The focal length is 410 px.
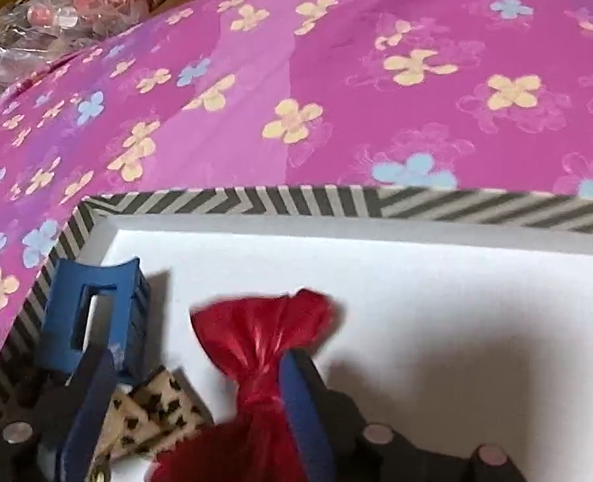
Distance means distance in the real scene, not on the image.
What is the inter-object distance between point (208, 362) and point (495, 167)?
17.2cm

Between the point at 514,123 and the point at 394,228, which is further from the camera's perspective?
the point at 514,123

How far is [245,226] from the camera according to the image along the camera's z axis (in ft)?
0.67

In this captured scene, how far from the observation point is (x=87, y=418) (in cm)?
7.6

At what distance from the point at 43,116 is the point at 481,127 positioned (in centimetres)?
52.6

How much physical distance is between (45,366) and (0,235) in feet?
0.82

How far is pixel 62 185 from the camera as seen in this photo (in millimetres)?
325

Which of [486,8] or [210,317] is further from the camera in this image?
[486,8]

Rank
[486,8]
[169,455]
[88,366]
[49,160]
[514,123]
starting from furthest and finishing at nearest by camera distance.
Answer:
1. [49,160]
2. [486,8]
3. [514,123]
4. [169,455]
5. [88,366]

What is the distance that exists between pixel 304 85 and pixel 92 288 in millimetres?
191

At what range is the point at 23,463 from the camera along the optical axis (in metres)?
0.06

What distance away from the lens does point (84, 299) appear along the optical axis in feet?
0.61

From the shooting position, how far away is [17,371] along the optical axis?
18.2cm

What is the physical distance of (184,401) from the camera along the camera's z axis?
0.517ft

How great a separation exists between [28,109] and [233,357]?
0.58 metres

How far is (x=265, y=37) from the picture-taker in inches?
12.87

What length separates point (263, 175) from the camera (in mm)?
239

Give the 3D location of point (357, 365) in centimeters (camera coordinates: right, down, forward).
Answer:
(2.6, 4.9, 15.7)

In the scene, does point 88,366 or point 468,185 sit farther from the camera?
point 468,185

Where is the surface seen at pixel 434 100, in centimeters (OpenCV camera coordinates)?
(8.8, -8.4, 22.8)

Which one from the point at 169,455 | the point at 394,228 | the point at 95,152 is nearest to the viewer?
the point at 169,455

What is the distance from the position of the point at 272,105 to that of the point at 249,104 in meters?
0.02

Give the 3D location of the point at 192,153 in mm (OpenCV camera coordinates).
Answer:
(-70, -61, 268)
